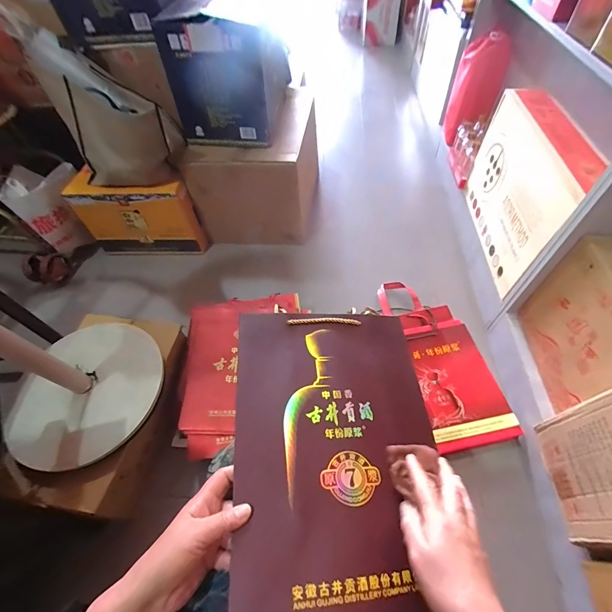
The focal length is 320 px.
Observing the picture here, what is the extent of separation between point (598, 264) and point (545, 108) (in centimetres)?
49.2

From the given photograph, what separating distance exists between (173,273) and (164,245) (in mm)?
116

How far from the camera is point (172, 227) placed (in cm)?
109.3

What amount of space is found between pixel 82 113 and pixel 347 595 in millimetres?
1116

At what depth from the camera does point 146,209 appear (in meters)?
1.015

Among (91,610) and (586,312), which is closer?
(91,610)

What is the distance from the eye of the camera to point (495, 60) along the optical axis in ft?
3.666

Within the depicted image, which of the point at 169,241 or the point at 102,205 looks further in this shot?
the point at 169,241

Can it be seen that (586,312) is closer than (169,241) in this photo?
Yes

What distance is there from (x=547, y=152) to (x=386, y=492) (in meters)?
0.806

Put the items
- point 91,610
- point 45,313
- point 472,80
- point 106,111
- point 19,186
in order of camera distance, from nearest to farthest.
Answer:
1. point 91,610
2. point 106,111
3. point 19,186
4. point 45,313
5. point 472,80

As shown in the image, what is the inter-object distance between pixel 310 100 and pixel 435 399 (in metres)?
1.136

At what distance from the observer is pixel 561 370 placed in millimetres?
686

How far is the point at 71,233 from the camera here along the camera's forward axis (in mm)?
1069

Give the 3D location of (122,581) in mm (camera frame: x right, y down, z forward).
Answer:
(-171, 257, 297)

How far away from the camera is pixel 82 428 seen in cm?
64.8

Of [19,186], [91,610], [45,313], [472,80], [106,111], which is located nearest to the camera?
[91,610]

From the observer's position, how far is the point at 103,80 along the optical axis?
2.690ft

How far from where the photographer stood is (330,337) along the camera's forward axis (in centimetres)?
49.8

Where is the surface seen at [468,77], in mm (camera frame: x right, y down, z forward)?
(592, -834, 1166)

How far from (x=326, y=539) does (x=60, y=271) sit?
121.3 cm

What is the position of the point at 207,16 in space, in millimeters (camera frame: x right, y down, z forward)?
(-236, -696, 766)

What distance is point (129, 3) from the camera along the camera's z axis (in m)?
0.808
